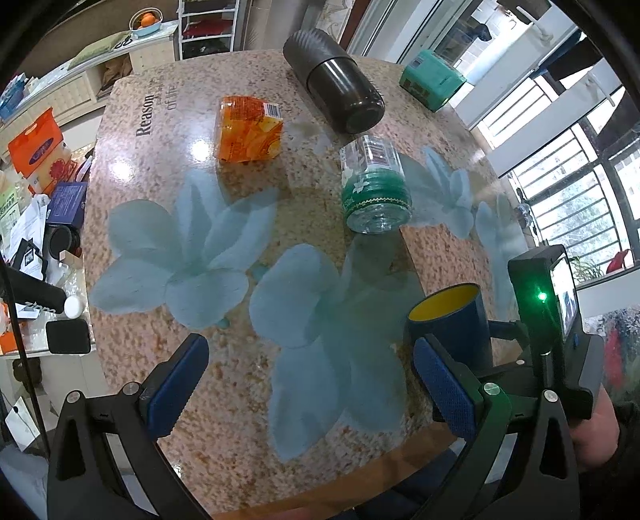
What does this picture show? A gripper with blue pads reaches over a speckled table decorated with pale blue flowers, holding a mug, a jar, a black bottle, an orange packet and a green box.
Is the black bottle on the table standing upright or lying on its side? Lying on its side
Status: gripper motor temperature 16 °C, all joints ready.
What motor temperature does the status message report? The gripper motor temperature is 16 °C.
If I'm looking through this camera, how far away is the orange packet @ (248, 128)? Report lengths in inches. Round it. Format: JSON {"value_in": 7}
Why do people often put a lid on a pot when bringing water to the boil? A lid traps heat and steam, so the water boils faster.
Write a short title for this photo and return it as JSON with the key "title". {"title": "Robot Gripper Over a Flower-Patterned Table"}
